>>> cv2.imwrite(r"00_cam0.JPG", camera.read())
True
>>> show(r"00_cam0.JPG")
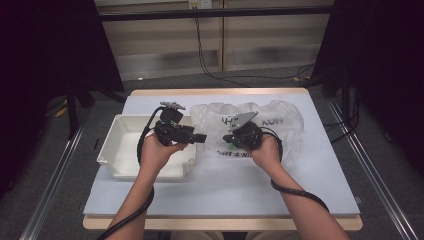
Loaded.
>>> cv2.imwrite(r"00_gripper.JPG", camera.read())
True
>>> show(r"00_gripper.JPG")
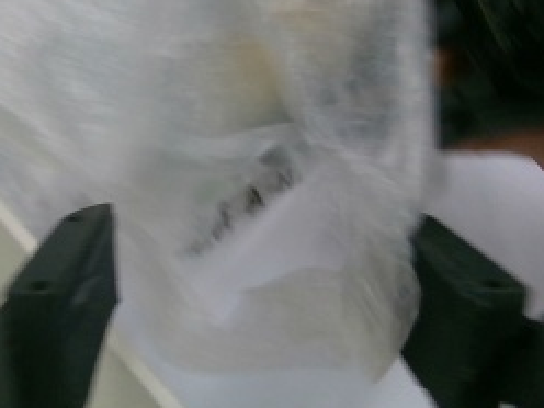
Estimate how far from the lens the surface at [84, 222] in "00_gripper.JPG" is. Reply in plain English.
8.5 cm.
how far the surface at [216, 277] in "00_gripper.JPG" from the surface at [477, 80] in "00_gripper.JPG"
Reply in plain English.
My estimate is 13.9 cm.
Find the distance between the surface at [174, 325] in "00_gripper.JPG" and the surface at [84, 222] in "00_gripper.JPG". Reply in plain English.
Close to 13.8 cm.
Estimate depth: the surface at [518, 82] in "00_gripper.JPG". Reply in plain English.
About 17.3 cm.
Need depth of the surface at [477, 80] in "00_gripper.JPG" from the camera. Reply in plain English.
17.8 cm or so.
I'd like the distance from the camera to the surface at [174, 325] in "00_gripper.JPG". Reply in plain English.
Close to 21.3 cm.
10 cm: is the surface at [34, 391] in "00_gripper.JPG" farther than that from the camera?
Nope.
